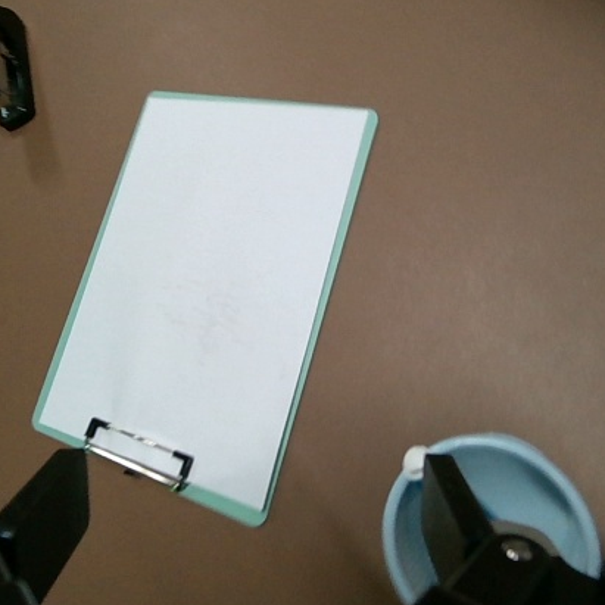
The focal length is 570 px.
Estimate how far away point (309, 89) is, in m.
0.46
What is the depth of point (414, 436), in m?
0.36
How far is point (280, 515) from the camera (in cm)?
37.3
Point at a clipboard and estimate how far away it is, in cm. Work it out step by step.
Location: (181, 362)
Endpoints: (147, 476), (254, 101)
Size in the image = √((254 - 147)² + (476 - 101)²) = 390 px
Real size ≈ 30.3 cm
Depth = focal length × real size / size in the image = 570 × 30.3 / 390 = 44.3 cm
